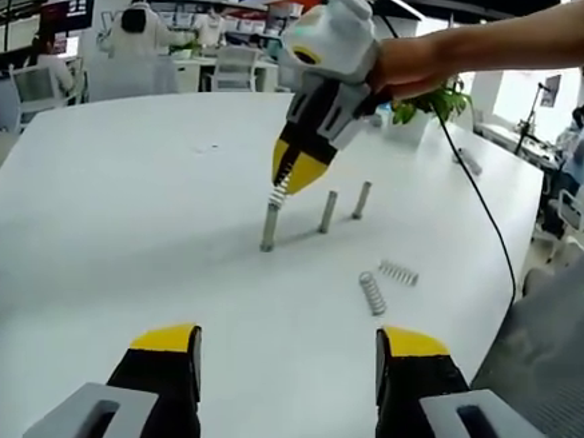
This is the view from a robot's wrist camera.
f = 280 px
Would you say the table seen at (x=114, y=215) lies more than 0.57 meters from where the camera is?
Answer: no
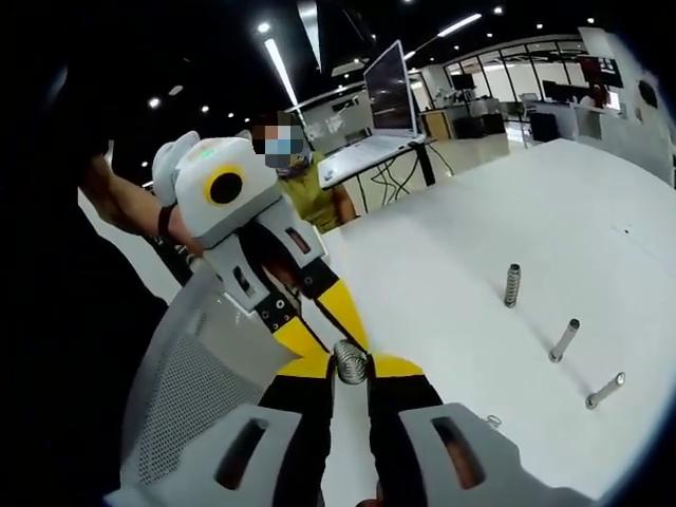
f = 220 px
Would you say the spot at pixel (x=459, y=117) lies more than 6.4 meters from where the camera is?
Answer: no
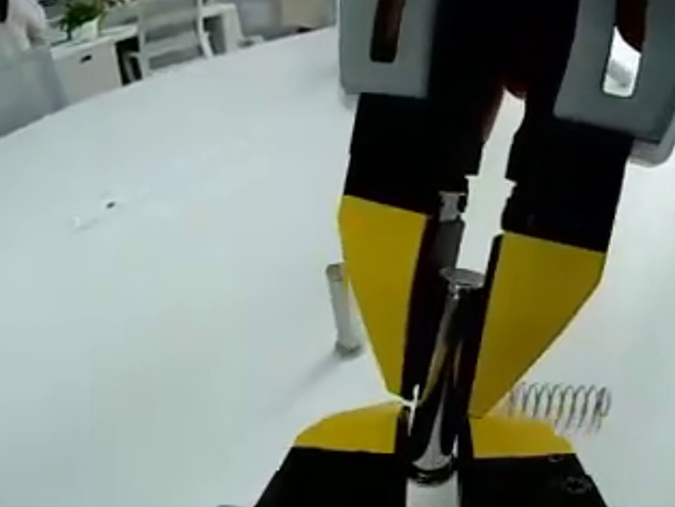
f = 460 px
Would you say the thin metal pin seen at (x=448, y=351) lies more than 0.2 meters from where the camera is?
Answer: no
